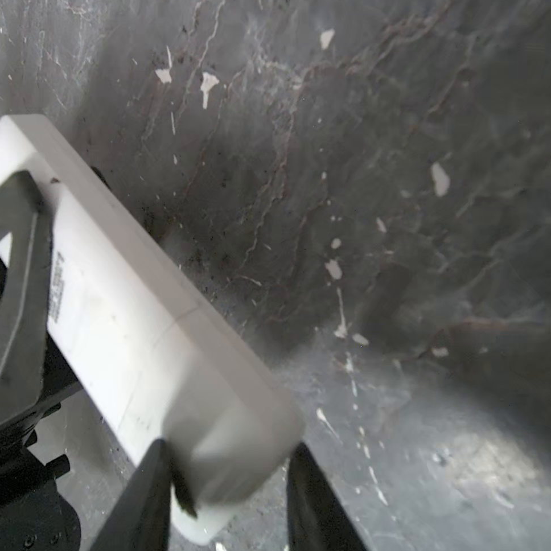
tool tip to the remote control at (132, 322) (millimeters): 39
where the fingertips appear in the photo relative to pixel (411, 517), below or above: above
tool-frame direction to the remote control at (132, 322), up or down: up
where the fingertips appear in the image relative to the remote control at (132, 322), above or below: below
